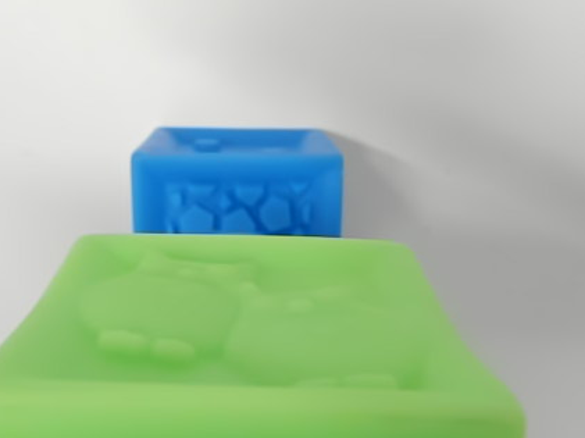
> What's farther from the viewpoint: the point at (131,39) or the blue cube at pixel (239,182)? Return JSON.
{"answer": "point at (131,39)"}
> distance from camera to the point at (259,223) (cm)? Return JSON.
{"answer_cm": 18.4}
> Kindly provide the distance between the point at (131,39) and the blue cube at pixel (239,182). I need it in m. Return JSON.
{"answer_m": 0.071}
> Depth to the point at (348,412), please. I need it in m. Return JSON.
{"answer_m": 0.070}
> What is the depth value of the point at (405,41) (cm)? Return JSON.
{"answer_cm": 22.4}
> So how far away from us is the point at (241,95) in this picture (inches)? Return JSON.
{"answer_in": 8.9}
